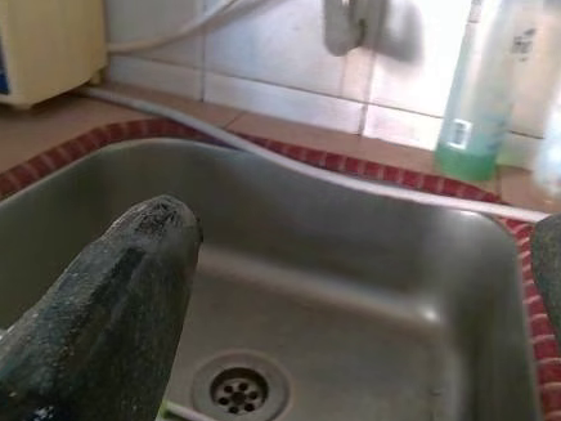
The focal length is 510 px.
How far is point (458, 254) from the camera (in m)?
0.48
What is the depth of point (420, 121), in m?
0.56
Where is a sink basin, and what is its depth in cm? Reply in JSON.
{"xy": [330, 265], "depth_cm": 54.6}
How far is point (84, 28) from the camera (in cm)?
54.3
